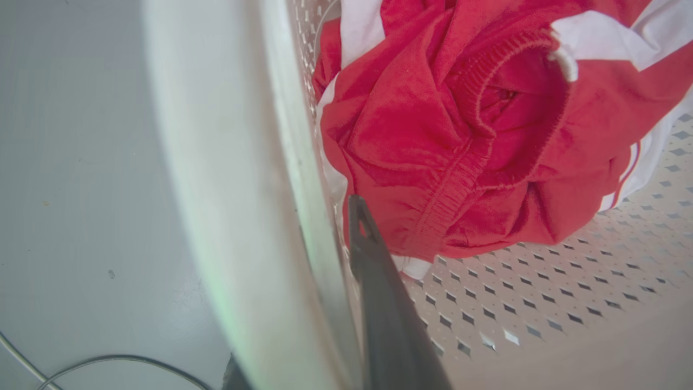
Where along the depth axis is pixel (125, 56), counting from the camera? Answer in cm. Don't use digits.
Thirty-eight centimetres.
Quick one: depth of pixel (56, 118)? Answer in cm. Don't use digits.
Thirty-seven centimetres.
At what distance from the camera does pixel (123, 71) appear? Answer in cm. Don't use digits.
Thirty-eight centimetres.
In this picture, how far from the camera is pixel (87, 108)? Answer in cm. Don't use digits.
Thirty-eight centimetres.
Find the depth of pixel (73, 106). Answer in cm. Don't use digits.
Thirty-seven centimetres.
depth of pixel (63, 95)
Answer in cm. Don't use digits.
Thirty-seven centimetres.
